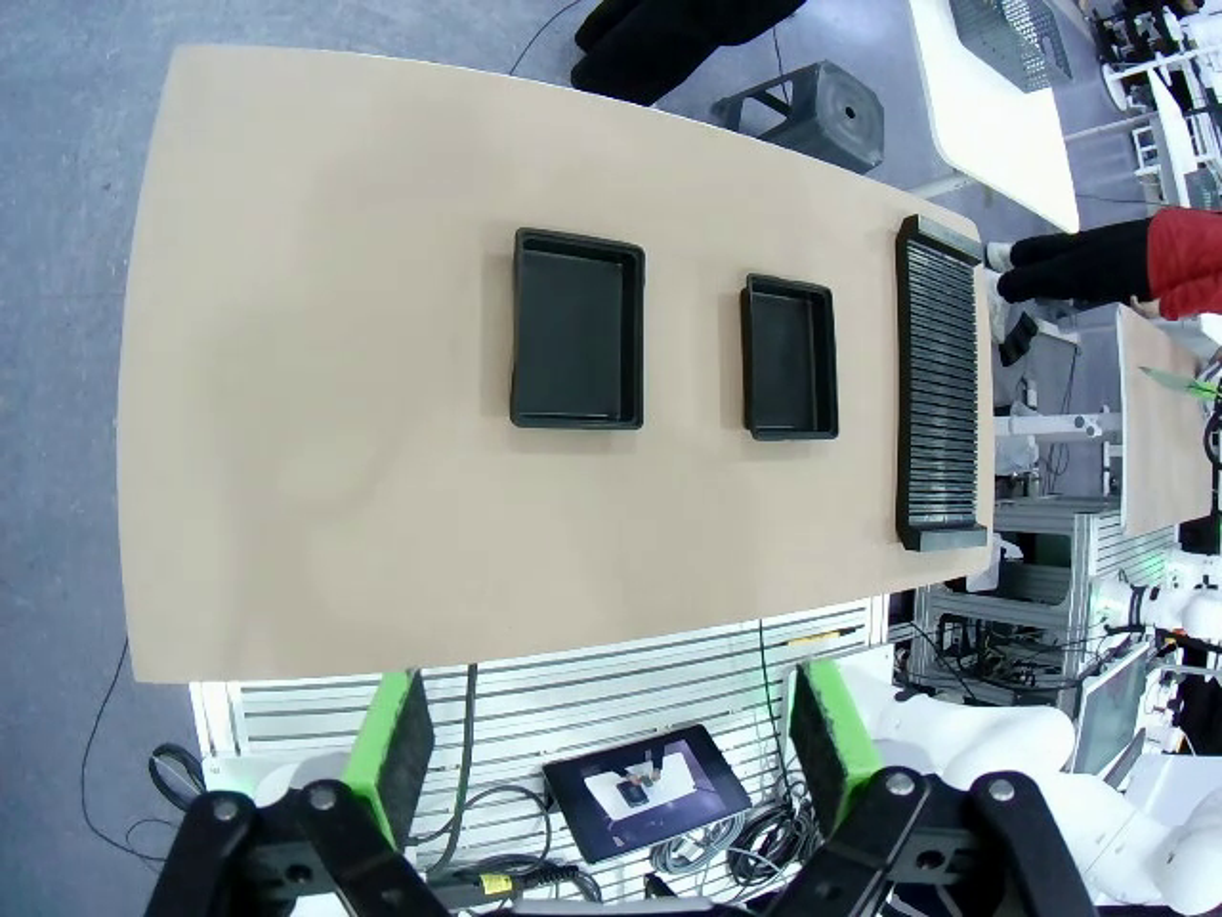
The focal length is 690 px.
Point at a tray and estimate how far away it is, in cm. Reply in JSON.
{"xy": [579, 287], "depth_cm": 68.0}
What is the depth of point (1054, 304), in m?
2.74
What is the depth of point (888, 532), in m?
0.91
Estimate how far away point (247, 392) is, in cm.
53.4
